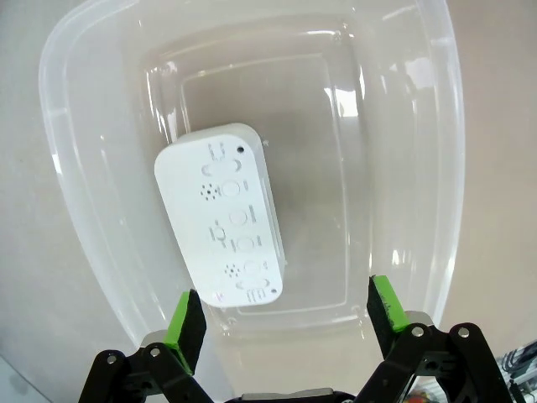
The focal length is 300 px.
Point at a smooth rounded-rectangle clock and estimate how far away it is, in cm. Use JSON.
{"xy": [221, 216], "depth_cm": 20.2}
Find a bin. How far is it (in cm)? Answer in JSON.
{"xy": [419, 168], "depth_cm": 23.5}
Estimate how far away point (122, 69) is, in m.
0.177
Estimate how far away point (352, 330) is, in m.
0.313
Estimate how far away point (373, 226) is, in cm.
25.9
